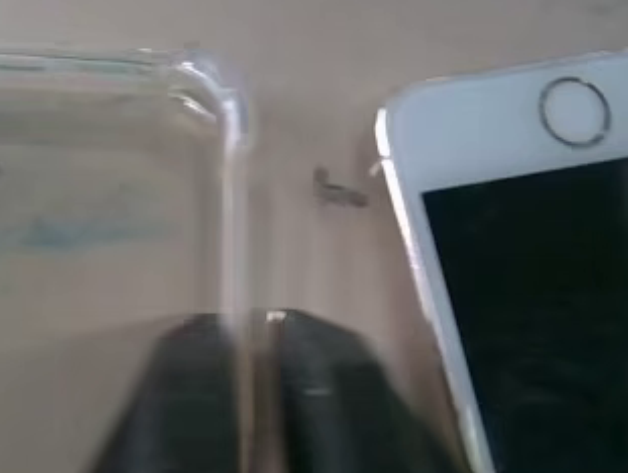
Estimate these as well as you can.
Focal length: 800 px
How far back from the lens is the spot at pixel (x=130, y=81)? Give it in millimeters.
111 mm.
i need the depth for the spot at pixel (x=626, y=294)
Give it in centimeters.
11.4 cm.
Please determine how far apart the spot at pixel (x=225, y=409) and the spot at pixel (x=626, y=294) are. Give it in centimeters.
6.5 cm.
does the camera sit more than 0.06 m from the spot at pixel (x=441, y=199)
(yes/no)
Yes.
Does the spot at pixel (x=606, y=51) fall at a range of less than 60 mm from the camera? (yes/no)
No.
